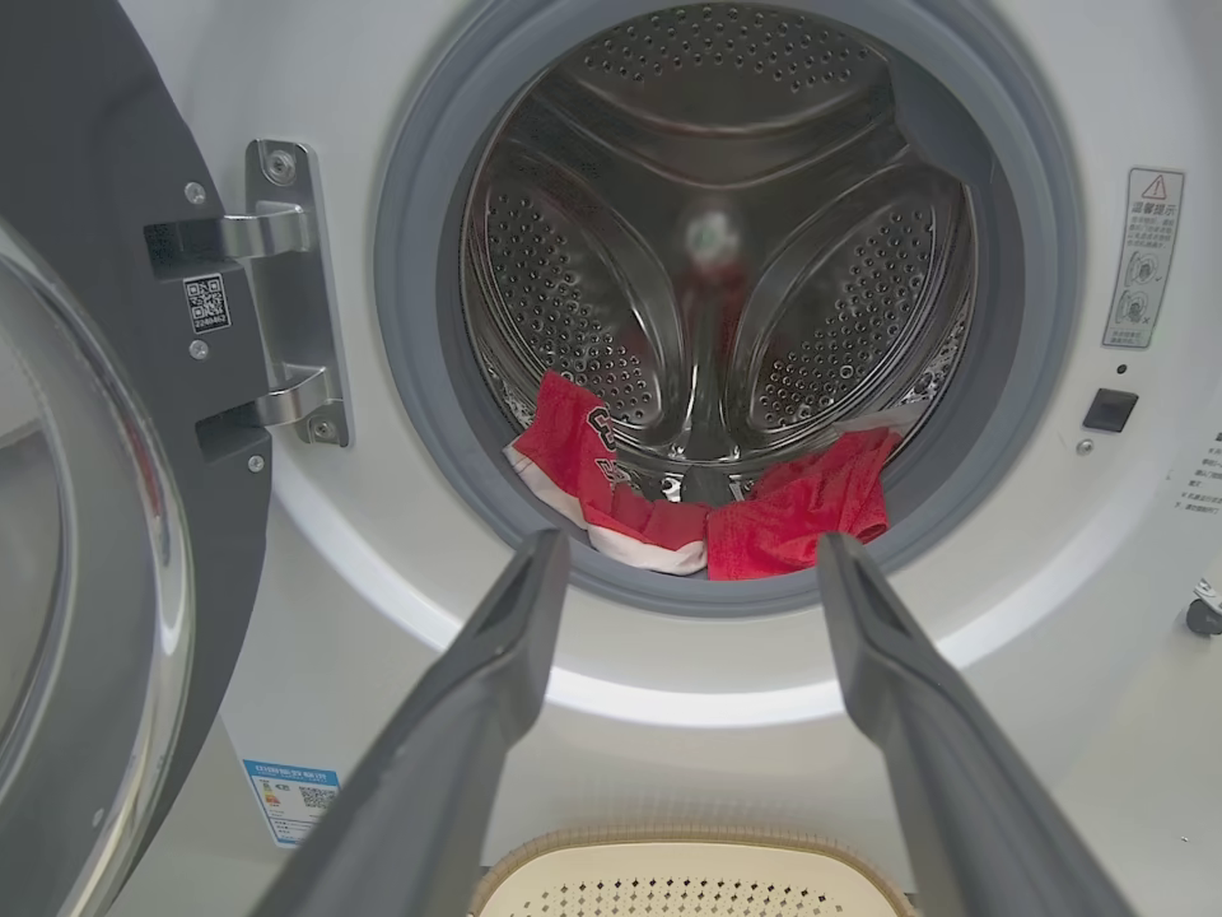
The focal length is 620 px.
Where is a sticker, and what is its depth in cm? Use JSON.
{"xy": [1152, 182], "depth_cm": 24.2}
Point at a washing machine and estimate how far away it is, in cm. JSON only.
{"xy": [1016, 224], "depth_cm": 25.6}
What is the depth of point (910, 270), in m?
0.591
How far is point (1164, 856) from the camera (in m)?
0.601
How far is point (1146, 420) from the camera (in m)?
0.291
